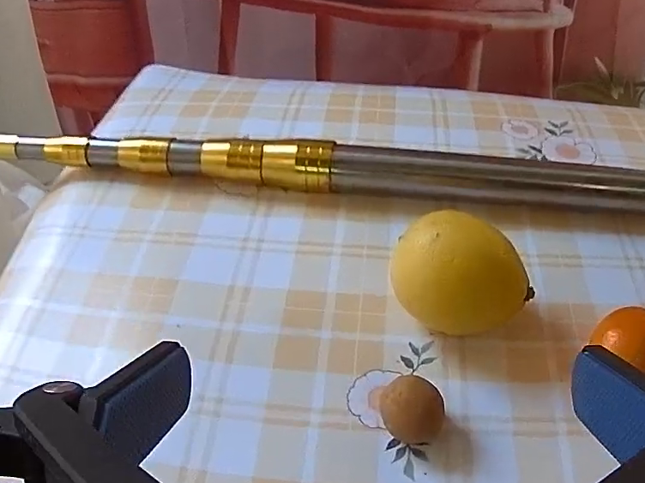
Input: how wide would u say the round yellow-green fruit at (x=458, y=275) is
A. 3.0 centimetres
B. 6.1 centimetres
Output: B
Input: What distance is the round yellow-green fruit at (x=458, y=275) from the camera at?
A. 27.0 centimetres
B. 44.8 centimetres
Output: A
